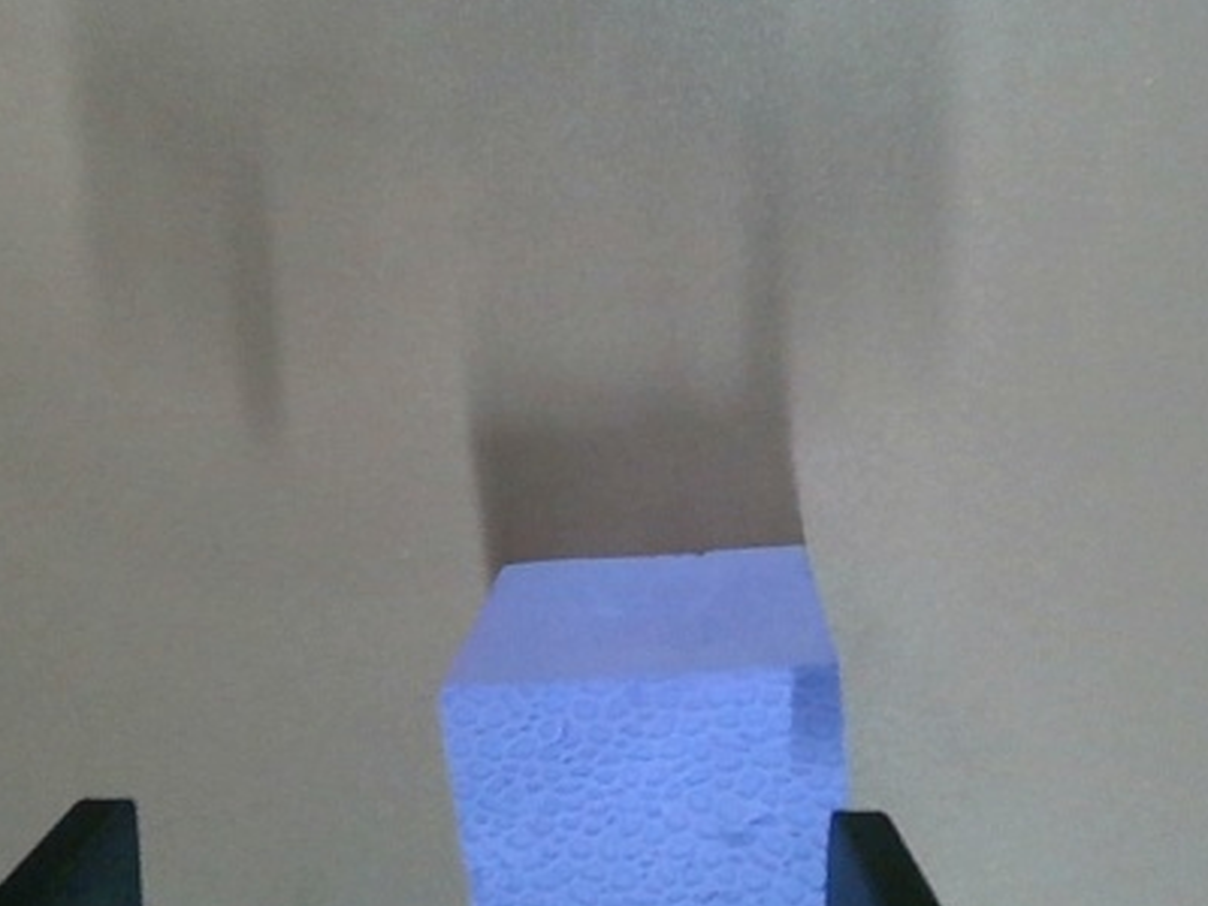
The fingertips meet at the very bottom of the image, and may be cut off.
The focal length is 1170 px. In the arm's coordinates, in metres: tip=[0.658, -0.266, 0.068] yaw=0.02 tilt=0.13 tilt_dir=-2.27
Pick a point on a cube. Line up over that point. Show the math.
Cube: at (638, 789)
Spot straight below the gripper: (497, 824)
Offset right in the picture: about 0.021 m
Offset up in the picture: about 0.007 m
Picture right, in the arm's axes = (cos(yaw), sin(yaw)) = (cos(0.02), sin(0.02)) = (1.000, 0.020)
Picture up, in the arm's axes = (-sin(yaw), cos(yaw)) = (-0.020, 1.000)
Move = offset right * picture right + offset up * picture up = 0.021 * (1.000, 0.020) + 0.007 * (-0.020, 1.000) = (0.021, 0.007) m
Goal = tip + move = (0.658, -0.266) + (0.021, 0.007) = (0.679, -0.259) m
Length of the move = sqrt(0.021^2 + 0.007^2) = 0.022 m
Lined up before moving (within 0.02 m)? 0.022 >= 0.02, so no
